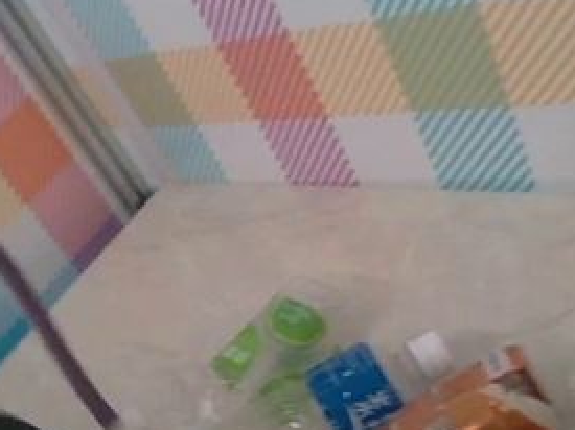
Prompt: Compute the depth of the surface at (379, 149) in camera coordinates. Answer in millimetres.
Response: 744 mm

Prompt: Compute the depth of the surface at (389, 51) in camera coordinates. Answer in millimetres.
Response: 660 mm

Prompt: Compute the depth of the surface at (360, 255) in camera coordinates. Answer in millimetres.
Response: 705 mm

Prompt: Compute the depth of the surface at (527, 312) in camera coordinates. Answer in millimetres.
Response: 575 mm

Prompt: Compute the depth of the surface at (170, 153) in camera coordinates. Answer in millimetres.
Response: 931 mm

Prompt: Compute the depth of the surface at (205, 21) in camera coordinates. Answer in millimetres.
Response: 750 mm

